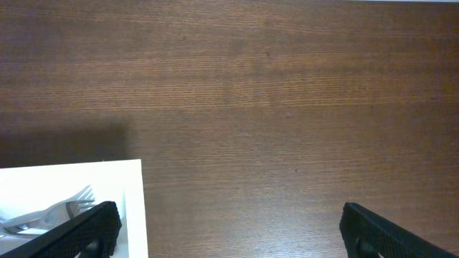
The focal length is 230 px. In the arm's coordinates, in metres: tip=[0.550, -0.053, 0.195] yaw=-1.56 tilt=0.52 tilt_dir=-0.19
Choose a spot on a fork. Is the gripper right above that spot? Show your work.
Fork: at (64, 210)
Spot straight below the gripper: (210, 168)
Gap right in the picture ≈ -0.171 m
Gap up in the picture ≈ -0.049 m
Picture right, in the arm's axes = (cos(yaw), sin(yaw)) = (cos(-1.56), sin(-1.56)) = (0.011, -1.000)
Picture up, in the arm's axes = (-sin(yaw), cos(yaw)) = (1.000, 0.011)
Move = gap right × picture right + gap up × picture up = -0.171 × (0.011, -1.000) + (-0.049) × (1.000, 0.011) = (-0.051, 0.170) m
Target = tip + move = (0.550, -0.053) + (-0.051, 0.170) = (0.499, 0.117) m
Length of the move = √((-0.051)² + 0.170²) = 0.177 m
Lined up (within 0.02 m)? 0.177 ≥ 0.02, so no
